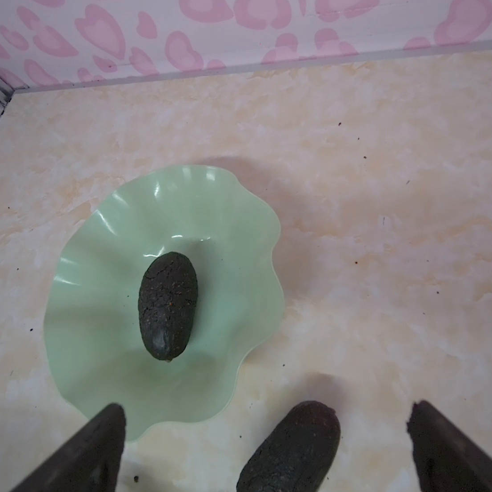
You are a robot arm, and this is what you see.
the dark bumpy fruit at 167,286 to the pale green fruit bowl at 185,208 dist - 89 millimetres.
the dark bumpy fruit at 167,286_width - 50 millimetres.
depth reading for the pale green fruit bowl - 317 millimetres.
